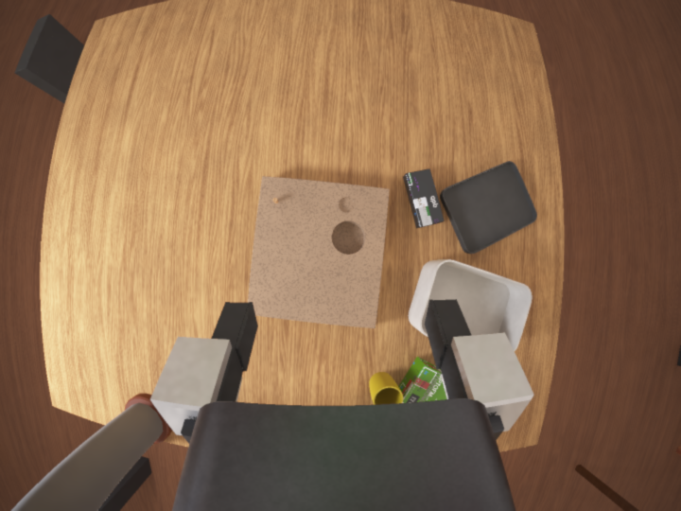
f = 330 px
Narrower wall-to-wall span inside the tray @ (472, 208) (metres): 0.102
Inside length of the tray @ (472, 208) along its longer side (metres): 0.142
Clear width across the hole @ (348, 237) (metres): 0.045
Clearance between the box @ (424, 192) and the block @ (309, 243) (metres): 0.031
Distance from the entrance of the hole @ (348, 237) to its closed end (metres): 0.020
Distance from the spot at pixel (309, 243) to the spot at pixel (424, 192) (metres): 0.175
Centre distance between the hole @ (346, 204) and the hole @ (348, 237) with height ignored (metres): 0.044
